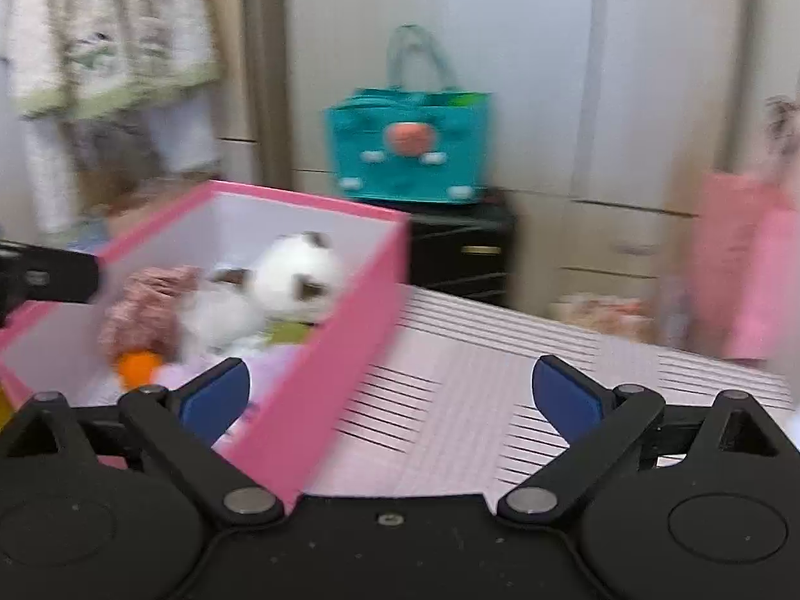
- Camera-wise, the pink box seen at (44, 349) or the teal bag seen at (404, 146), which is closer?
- The pink box
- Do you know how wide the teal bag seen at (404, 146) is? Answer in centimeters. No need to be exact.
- 31 centimeters
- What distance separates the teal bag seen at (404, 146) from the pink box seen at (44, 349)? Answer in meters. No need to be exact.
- 0.72 meters
